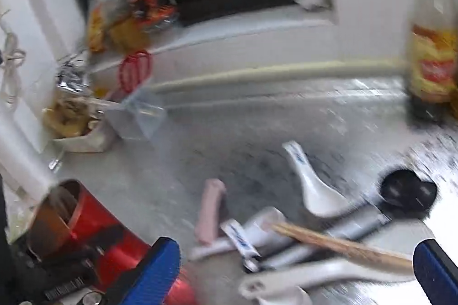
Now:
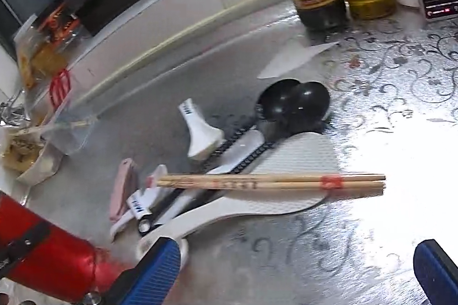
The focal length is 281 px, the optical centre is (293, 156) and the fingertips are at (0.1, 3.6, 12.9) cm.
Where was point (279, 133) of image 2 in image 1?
[391, 213]
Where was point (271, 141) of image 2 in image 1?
[386, 220]
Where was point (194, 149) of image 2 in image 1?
[311, 204]
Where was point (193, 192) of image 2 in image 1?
[311, 247]
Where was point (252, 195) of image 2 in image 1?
[370, 265]
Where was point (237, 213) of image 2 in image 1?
[354, 276]
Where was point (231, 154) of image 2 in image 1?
[350, 221]
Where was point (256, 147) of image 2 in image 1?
[372, 221]
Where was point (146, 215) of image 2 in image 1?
[254, 254]
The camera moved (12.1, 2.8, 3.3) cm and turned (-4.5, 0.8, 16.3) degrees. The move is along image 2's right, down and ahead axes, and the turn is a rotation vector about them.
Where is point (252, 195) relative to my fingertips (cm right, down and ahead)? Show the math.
Match in image 1: (370, 265)
Lens distortion: too large to triangulate
Estimated depth ≈ 21.7 cm
Right of the camera ≈ -3.3 cm
Down from the camera ≈ 3.1 cm
From the fingertips = (right, down, depth) - fingertips = (-3.3, 3.1, 21.7) - (0.1, 3.6, 12.9) = (-3.4, -0.5, 8.8) cm
Would closing now pinch that exact spot? no
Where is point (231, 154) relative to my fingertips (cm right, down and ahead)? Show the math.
Match in image 1: (350, 221)
Lens distortion: small
Corrected for the turn = (350, 221) rotated by (4.5, -0.8, -16.3) degrees = (358, 181)
Parallax in x = 358 - 231 = 127 px
Pixels from centre = 358 - 293 = 65 px
Depth = (focal length * move right - pixels from centre * move ahead) / parallax = (281 * 12.1 - 65 * 3.3) / 127 = (3400.1 - 214.5) / 127 = 3185.6 / 127 = 25.1 cm
Right of the camera = (x - centre x) * depth / focal length = (231 - 293) * 25.1 / 281 = -5.5 cm
Down from the camera = (y - centre y) * depth / focal length = (154 - 156) * 25.1 / 281 = -0.2 cm
From the fingertips = (right, down, depth) - fingertips = (-5.5, -0.2, 25.1) - (0.1, 3.6, 12.9) = (-5.6, -3.8, 12.2) cm
Would closing now pinch that exact spot? no
